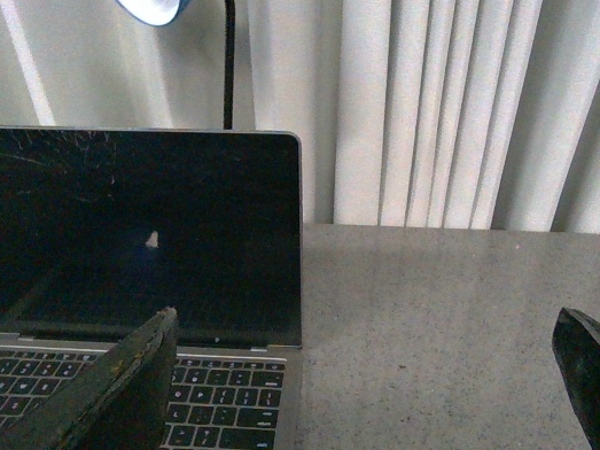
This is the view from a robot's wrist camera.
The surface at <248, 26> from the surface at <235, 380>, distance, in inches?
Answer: I'd say 15.1 inches.
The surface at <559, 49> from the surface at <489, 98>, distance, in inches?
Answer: I'd say 3.8 inches.
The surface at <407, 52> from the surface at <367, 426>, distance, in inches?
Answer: I'd say 14.9 inches.
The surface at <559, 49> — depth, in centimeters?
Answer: Looks like 50.3 centimeters.
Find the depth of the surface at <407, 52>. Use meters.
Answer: About 0.492 meters from the camera.
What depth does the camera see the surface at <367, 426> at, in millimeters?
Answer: Roughly 369 millimeters from the viewpoint.
